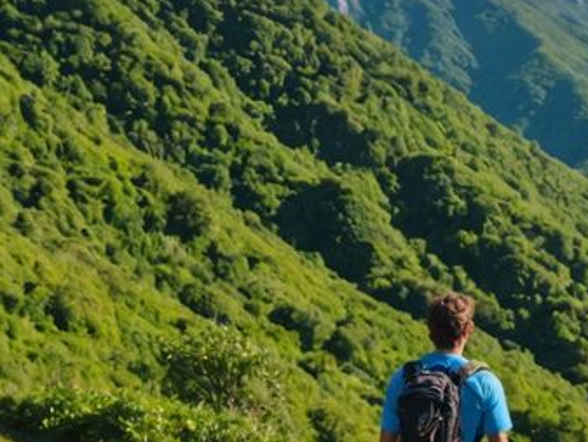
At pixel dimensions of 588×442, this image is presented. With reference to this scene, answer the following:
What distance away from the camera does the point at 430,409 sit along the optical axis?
6.07m

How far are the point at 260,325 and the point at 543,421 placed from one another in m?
22.6

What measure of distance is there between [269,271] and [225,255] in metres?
4.19

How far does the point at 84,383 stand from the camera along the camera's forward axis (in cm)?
3689

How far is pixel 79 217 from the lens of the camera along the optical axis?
62395 millimetres

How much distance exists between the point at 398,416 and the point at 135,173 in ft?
219

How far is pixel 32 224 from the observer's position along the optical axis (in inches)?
2218

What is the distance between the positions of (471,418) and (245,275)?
62.3 metres

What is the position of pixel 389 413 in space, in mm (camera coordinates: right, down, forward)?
(713, 1414, 6290)

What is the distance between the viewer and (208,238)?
68598 mm

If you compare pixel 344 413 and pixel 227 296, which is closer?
pixel 344 413

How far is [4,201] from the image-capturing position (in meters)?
57.7

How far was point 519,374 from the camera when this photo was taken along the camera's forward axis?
73.7 metres

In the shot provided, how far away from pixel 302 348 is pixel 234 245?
39.7 ft

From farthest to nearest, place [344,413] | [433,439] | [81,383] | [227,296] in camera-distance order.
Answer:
1. [227,296]
2. [344,413]
3. [81,383]
4. [433,439]

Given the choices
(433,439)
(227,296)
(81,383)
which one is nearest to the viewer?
(433,439)

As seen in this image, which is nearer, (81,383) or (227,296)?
(81,383)

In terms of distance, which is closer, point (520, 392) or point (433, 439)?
point (433, 439)

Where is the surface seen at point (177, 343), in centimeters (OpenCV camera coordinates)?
(-339, 366, 2602)

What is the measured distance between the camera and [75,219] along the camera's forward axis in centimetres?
6192

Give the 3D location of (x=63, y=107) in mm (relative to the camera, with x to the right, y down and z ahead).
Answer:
(-19098, -9253, 76846)

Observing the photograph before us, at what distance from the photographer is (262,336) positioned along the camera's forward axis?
5943cm

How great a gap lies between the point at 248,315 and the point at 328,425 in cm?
2282
